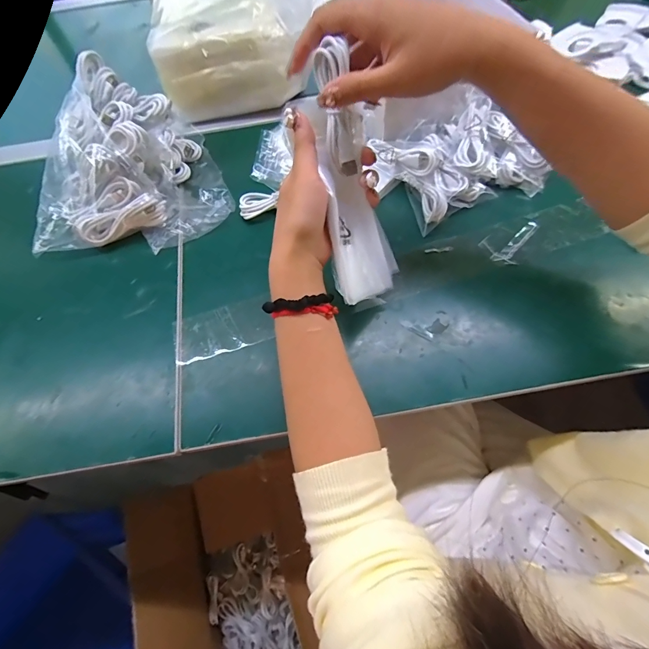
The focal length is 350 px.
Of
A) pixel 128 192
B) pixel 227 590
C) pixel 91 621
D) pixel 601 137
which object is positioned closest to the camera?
pixel 601 137

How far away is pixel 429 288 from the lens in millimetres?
384

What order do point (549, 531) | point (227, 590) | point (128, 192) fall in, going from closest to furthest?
point (549, 531) < point (128, 192) < point (227, 590)

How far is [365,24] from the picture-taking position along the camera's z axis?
0.245 m

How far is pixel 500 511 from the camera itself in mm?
424

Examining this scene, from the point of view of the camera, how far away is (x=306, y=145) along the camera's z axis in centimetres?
28.2

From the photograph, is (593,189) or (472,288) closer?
(593,189)

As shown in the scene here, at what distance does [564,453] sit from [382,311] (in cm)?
27.5

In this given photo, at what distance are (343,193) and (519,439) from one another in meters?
0.434

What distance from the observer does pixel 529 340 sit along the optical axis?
0.354 meters

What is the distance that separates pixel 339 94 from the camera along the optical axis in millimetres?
260

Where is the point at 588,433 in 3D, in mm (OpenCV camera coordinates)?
(296, 123, 392)

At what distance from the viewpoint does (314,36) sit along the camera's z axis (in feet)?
0.853

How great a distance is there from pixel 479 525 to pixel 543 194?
41.2cm

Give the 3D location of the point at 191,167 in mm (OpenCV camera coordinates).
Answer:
(-184, -218, 485)

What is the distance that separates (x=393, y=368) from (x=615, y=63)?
567 mm

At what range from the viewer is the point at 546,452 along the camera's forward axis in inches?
17.04

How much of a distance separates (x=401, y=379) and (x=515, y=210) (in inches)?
10.19

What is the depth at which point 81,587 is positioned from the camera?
1.200 metres

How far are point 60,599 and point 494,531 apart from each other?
4.736ft

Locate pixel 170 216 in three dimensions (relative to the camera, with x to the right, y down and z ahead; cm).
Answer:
(-18.9, -13.3, 43.2)

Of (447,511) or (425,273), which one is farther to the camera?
(447,511)
